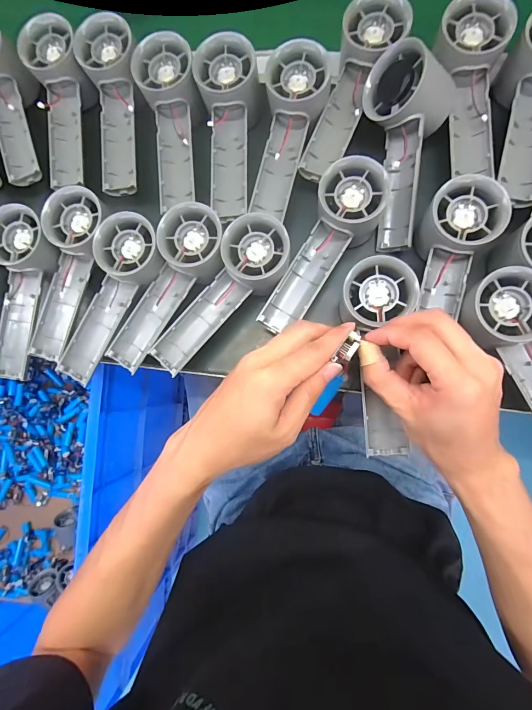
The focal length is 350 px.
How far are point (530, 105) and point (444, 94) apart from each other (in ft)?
0.245

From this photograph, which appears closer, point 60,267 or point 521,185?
point 521,185

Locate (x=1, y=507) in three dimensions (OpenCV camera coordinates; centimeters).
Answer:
(-57.1, 33.1, 75.7)

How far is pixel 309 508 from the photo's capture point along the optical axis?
39.9 centimetres

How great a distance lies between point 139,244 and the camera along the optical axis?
316mm

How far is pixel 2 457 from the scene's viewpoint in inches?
29.83

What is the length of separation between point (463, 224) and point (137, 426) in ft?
1.739

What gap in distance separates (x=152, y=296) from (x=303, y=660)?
12.11 inches

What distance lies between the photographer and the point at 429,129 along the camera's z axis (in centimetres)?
31.6

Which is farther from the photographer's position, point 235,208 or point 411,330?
point 235,208

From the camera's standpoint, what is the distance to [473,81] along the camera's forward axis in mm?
301

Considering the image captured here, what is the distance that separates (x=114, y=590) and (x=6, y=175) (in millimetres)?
405

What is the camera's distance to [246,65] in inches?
12.42

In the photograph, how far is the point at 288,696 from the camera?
0.216 meters

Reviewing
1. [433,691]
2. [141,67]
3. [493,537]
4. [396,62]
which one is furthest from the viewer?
[141,67]

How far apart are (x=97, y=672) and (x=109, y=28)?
0.568m

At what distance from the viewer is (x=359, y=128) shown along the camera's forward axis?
31.5cm

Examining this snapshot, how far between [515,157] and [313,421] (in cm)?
44.6

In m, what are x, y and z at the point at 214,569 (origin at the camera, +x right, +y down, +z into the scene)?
(-0.050, 0.208, 0.340)

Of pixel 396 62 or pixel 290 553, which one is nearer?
pixel 396 62

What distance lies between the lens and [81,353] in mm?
333

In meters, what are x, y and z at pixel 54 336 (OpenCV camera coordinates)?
(-0.208, -0.018, 0.345)

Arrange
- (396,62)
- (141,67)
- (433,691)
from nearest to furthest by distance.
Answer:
1. (433,691)
2. (396,62)
3. (141,67)
